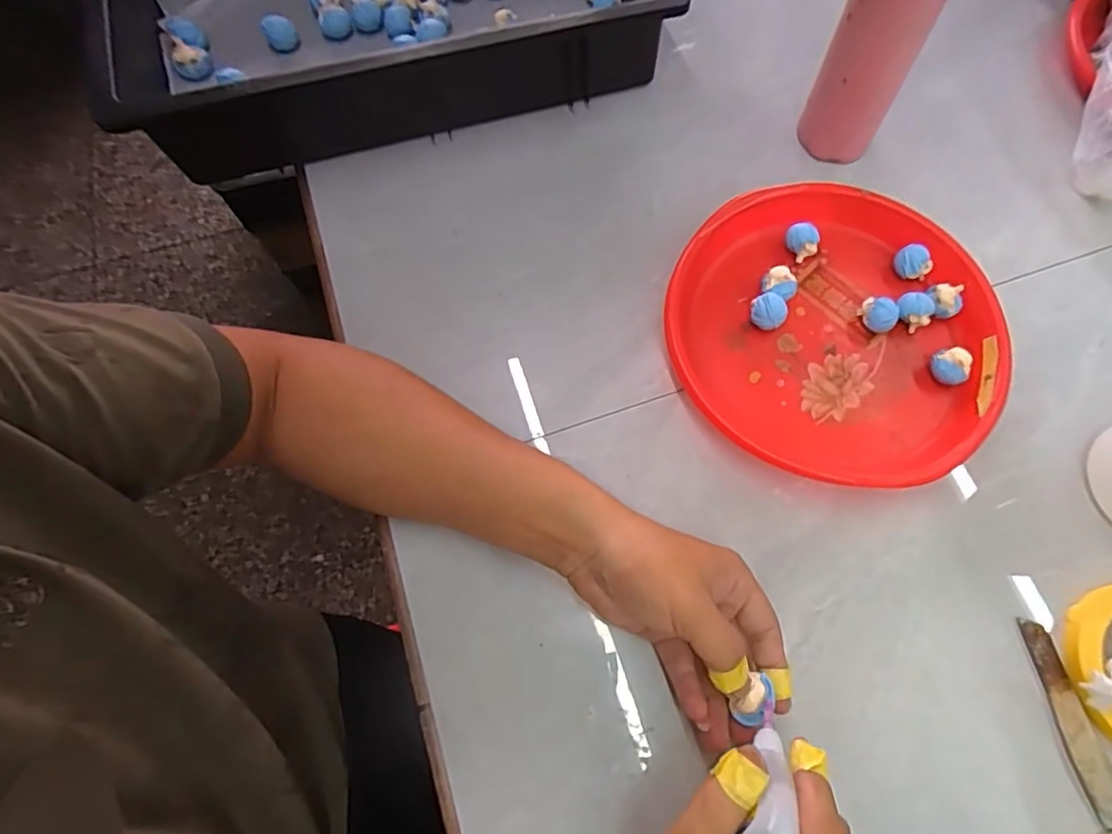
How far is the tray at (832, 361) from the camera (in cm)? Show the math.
Edges: (664, 335), (1010, 335)
Real size ≈ 26.9 cm
Apparent size = 1010 − 664 = 346 px
Focal length ≈ 620 px
Distance = focal length × real size / apparent size = 620 × 26.9 / 346 = 48.2 cm
